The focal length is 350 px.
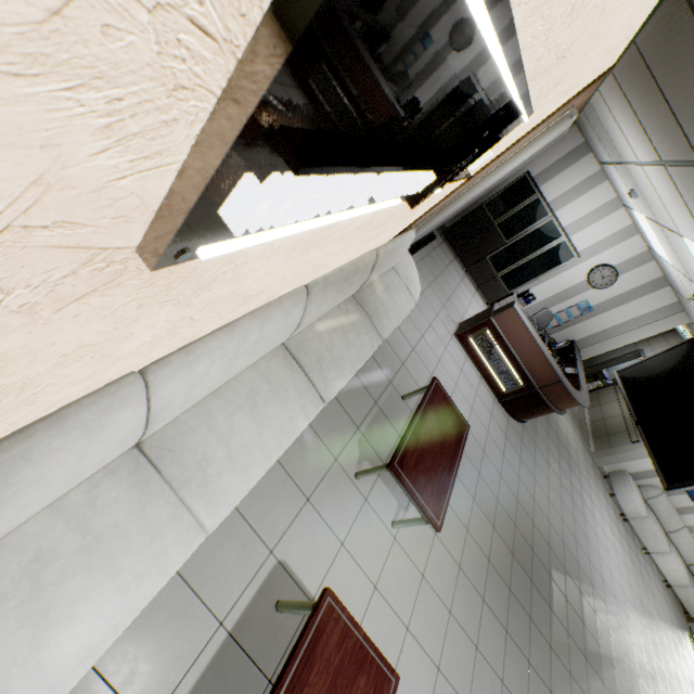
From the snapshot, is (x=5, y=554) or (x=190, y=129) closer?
(x=190, y=129)

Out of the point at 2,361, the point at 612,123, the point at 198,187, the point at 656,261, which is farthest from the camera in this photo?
the point at 656,261

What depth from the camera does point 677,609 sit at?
9500mm

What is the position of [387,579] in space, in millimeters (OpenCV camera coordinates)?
(371, 2121, 3164)

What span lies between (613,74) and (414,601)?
5229 mm

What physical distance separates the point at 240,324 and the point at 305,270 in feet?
2.50

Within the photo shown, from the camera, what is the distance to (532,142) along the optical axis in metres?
4.34

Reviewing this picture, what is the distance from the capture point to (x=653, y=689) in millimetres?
6223

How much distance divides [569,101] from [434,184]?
8.70 feet

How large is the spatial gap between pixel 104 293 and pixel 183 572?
6.70 ft

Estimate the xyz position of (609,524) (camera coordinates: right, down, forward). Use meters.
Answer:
(6.45, 4.35, 8.51)

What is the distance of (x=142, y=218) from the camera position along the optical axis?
64cm

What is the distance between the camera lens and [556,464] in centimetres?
764

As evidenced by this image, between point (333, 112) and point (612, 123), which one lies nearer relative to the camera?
point (333, 112)

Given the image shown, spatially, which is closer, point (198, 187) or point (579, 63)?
point (198, 187)

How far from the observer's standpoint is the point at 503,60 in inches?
34.9

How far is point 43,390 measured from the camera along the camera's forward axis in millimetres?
1154

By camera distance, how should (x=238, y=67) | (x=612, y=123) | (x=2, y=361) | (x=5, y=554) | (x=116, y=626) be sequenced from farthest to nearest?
(x=612, y=123)
(x=116, y=626)
(x=5, y=554)
(x=2, y=361)
(x=238, y=67)

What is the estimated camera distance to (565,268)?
27.1ft

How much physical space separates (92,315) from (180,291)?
295mm

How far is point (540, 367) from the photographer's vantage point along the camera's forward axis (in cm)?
614

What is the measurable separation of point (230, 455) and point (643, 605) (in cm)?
1061

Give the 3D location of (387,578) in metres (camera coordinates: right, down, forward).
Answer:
(0.37, 2.11, 3.17)
